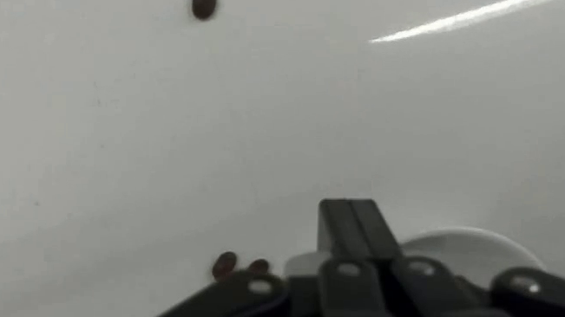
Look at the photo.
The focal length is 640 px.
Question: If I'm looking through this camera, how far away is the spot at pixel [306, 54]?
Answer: About 23.8 centimeters from the camera.

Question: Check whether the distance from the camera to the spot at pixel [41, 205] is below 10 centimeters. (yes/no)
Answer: No

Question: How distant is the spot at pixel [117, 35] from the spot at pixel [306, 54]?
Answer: Around 6.9 centimeters.

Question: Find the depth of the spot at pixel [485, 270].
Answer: Approximately 26.8 centimeters.

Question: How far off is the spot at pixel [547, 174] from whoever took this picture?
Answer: Its depth is about 27.3 centimeters.

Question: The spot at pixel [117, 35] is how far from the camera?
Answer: Roughly 21.8 centimeters.

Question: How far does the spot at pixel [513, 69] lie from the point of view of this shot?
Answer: It's about 26.2 centimeters away.

